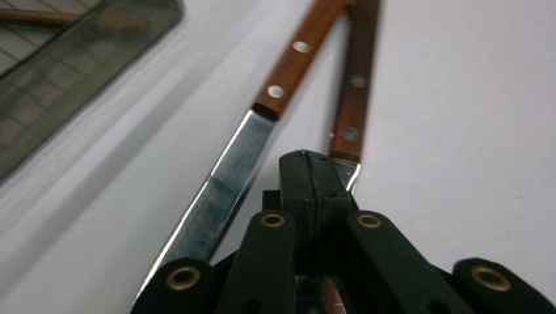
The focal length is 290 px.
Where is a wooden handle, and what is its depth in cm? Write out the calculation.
Pixel: (285, 80)
Endpoints: (288, 48), (309, 61)
Size in pixels = √((309 - 288)² + (61 - 48)²) = 25 px
Actual size ≈ 1.1 cm
Depth = focal length · actual size / size in pixels = 290 · 1.1 / 25 = 12.8 cm
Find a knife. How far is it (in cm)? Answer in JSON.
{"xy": [193, 240], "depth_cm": 10.1}
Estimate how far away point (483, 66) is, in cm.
14.3
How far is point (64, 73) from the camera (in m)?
0.105
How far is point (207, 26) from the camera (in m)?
0.143
